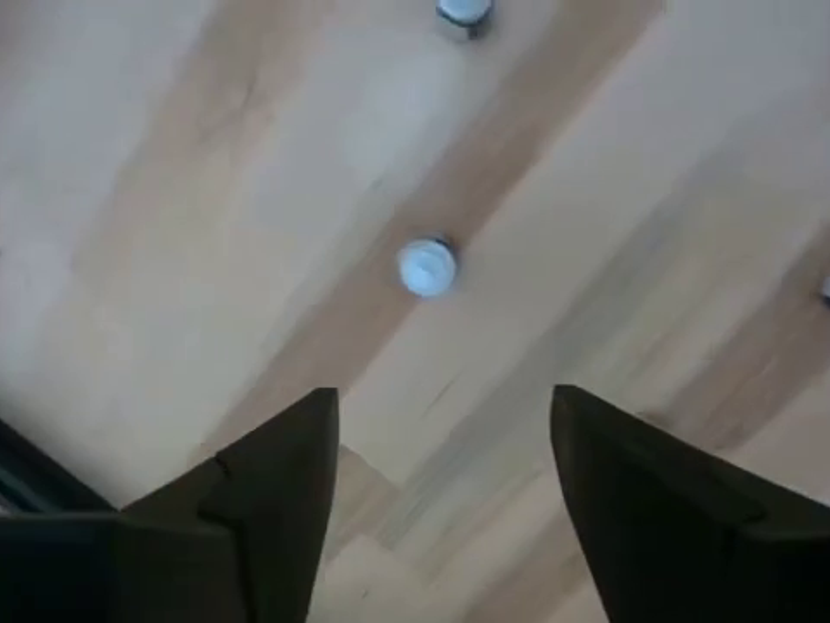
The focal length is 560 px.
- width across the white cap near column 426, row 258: 0.8 in
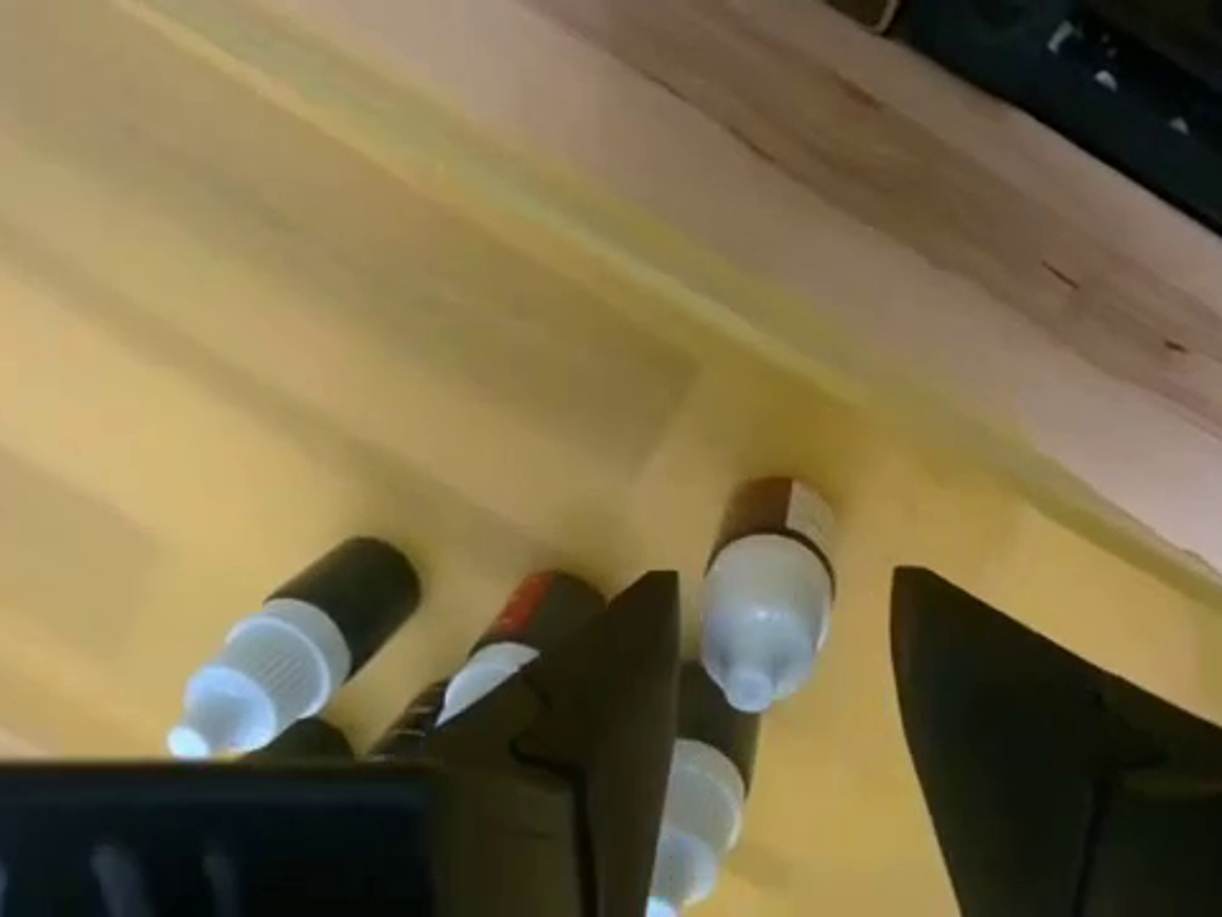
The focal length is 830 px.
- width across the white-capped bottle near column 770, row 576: 0.7 in
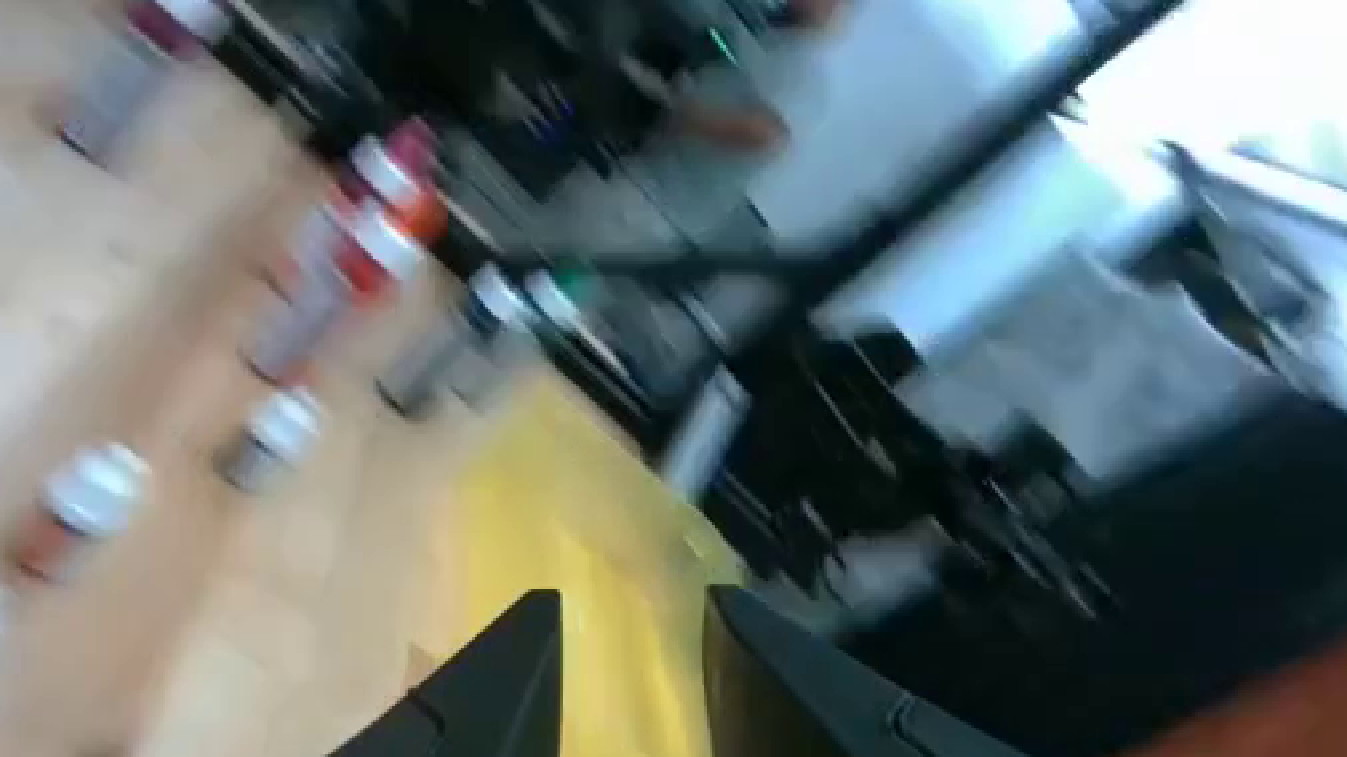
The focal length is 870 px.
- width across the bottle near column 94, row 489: 0.8 in
